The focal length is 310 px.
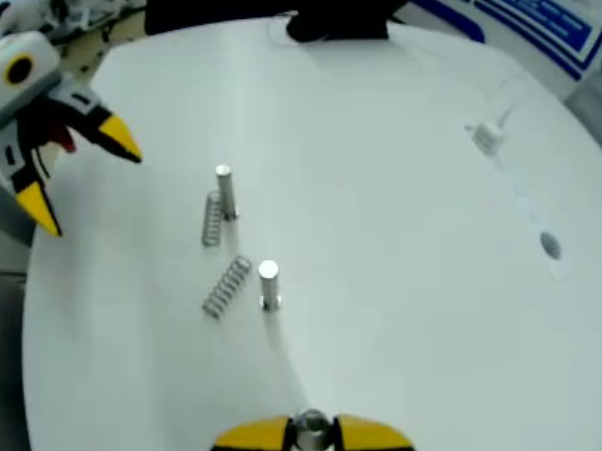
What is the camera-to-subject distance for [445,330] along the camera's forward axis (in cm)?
23.0

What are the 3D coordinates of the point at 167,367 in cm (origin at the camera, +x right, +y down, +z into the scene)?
(-10.0, 10.1, 19.8)

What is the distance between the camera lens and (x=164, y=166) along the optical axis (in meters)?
0.31

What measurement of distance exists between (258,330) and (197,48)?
1.755ft

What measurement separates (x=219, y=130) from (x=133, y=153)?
0.515 feet

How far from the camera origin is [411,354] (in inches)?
8.55

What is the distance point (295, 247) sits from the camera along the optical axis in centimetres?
26.5

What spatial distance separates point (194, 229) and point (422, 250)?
8.23 inches

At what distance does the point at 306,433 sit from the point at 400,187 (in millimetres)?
271

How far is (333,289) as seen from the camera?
245 millimetres

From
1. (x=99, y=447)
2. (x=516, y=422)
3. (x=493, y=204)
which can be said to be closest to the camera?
(x=99, y=447)

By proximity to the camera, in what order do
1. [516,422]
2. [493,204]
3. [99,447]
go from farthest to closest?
[493,204] > [516,422] > [99,447]

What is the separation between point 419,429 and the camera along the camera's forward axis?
18.2 cm

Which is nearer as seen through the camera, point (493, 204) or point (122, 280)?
point (122, 280)

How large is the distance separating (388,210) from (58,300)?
0.33 metres

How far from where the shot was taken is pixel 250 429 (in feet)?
0.26

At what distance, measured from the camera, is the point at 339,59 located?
0.49m

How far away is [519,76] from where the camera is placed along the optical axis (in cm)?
65.7

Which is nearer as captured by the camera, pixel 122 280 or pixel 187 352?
pixel 187 352

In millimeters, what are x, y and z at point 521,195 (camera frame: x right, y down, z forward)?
(292, -51, 342)

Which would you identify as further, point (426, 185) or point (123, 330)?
point (426, 185)

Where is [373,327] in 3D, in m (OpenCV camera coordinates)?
(0.056, 0.079, 0.229)

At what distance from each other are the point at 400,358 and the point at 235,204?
7.75 inches
